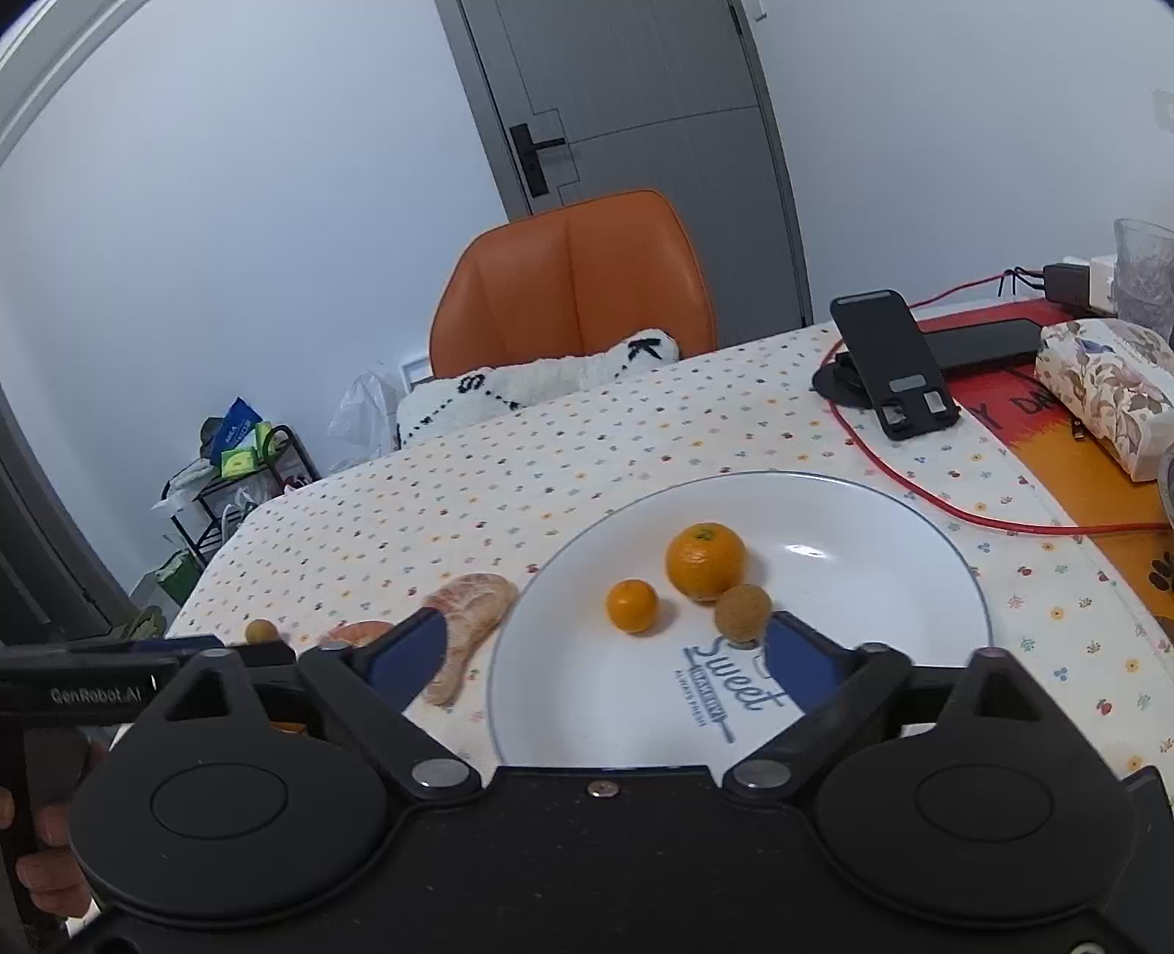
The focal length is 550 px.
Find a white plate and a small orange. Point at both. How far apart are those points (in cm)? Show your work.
White plate: at (580, 693), depth: about 23.6 cm
Small orange: at (706, 555), depth: about 25.0 cm
Offset across the image: about 8.5 cm
Depth offset = 25.0 - 23.6 = 1.4 cm
Total distance = sqrt(offset across the image^2 + depth offset^2) = sqrt(8.5^2 + 1.4^2) = 8.6 cm
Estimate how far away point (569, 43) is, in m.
1.223
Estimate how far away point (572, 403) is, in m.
0.522
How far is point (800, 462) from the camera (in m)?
0.343
